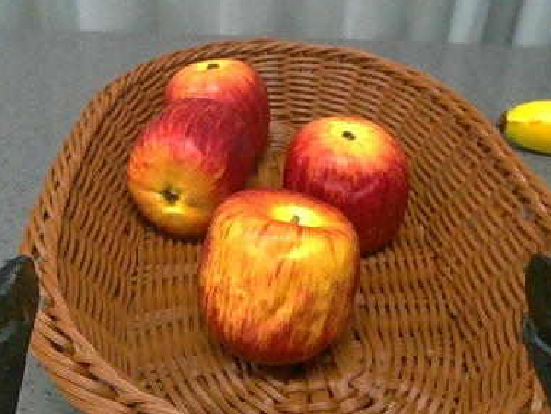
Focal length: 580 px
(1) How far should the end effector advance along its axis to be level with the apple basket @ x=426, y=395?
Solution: 77 mm
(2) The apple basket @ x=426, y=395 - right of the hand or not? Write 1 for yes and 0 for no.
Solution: 1
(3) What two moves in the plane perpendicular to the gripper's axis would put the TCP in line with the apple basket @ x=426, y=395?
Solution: 76 mm right / 140 mm down
